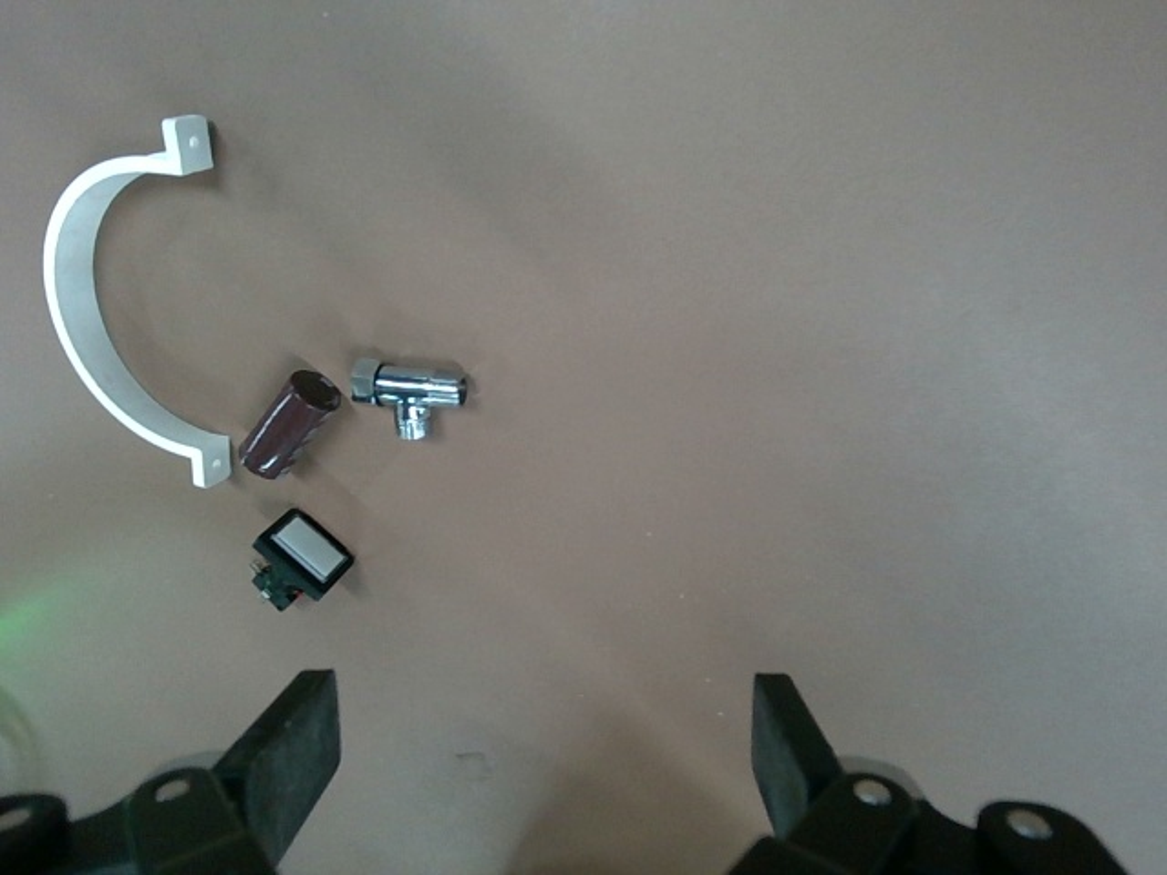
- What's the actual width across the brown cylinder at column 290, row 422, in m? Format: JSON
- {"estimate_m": 0.025}
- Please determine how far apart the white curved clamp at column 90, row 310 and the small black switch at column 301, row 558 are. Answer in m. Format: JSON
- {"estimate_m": 0.185}
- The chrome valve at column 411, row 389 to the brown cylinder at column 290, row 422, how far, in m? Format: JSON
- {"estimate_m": 0.072}
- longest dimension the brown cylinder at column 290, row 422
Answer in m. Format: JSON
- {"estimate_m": 0.069}
